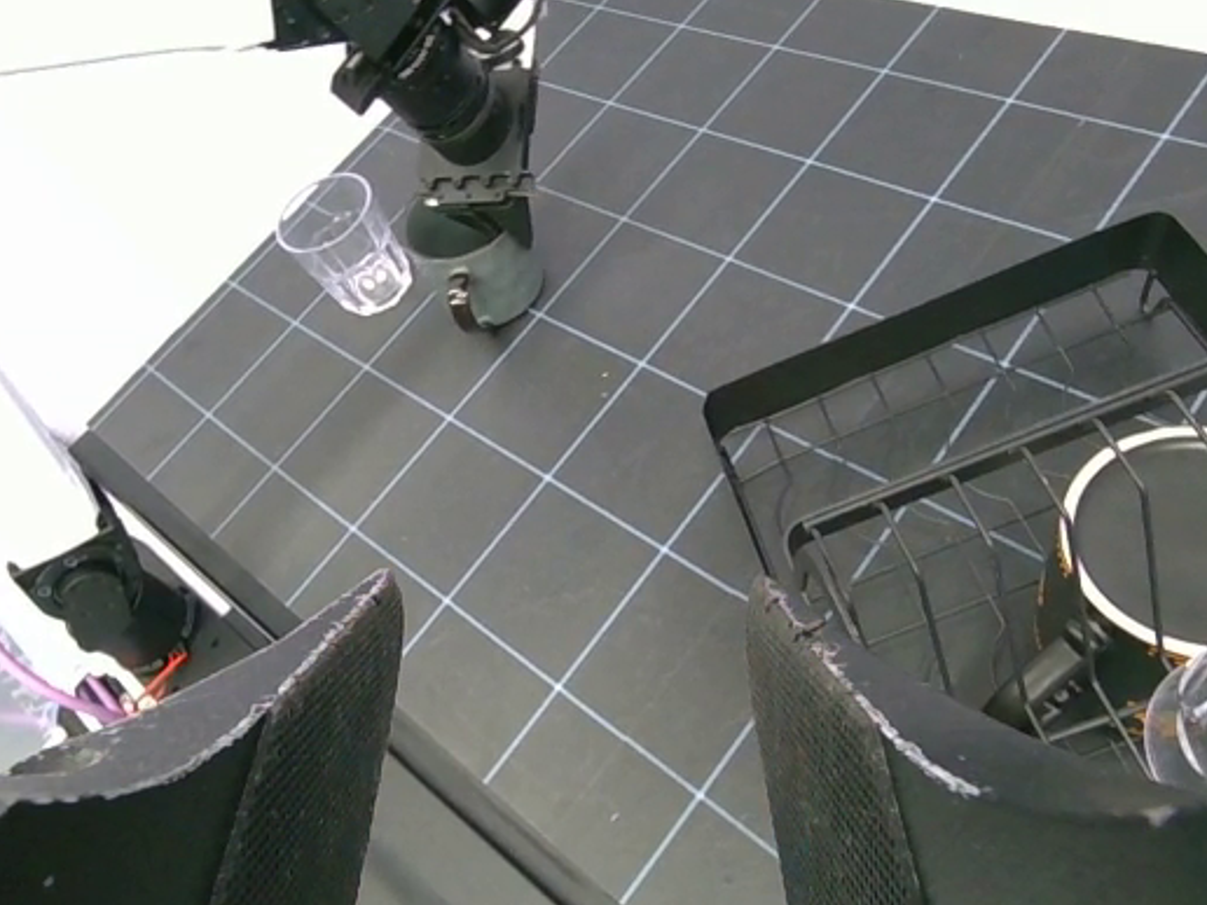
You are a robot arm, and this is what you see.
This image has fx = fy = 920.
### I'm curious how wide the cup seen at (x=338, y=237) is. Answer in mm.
77mm

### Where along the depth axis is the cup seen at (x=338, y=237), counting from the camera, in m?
0.714m

